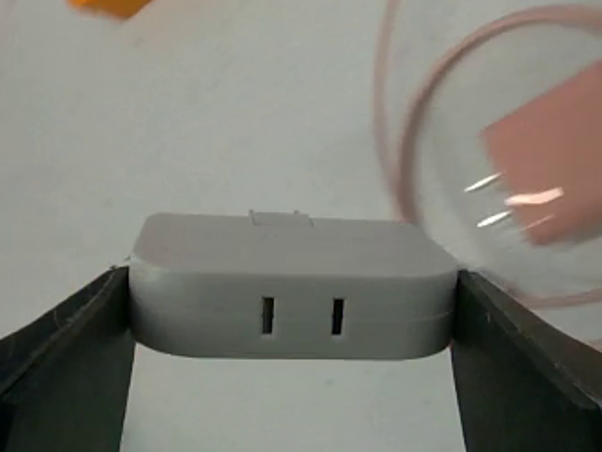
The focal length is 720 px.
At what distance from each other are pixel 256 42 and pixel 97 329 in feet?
0.733

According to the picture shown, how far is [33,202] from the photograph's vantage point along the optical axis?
0.444m

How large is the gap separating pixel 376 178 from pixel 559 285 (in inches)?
3.19

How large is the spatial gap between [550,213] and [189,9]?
213 millimetres

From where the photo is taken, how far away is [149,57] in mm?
366

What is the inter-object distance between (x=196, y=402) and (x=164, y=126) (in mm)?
138

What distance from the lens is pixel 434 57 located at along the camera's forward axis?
0.260 m

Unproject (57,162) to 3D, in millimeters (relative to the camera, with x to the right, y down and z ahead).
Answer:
(-146, -38, 426)

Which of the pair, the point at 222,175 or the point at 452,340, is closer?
the point at 452,340

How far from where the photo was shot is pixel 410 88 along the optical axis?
0.267m

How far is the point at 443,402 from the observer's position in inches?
10.34

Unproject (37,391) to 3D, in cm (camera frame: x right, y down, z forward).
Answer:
(-3.4, 2.1, 9.2)

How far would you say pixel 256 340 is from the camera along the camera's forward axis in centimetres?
13.1

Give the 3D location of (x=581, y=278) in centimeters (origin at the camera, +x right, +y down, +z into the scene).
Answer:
(9.0, 1.7, 22.9)

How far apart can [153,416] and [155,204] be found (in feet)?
0.361

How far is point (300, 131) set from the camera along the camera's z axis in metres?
0.303

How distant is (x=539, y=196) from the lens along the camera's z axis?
0.208 m

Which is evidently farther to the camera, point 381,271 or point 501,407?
point 381,271

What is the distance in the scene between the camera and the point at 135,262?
0.434 ft

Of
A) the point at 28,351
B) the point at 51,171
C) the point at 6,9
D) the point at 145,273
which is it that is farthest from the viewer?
the point at 6,9

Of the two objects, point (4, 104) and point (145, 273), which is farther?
point (4, 104)

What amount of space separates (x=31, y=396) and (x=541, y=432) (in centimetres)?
6.5

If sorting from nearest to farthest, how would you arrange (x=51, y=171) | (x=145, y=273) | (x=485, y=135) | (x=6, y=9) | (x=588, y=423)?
(x=588, y=423) < (x=145, y=273) < (x=485, y=135) < (x=51, y=171) < (x=6, y=9)
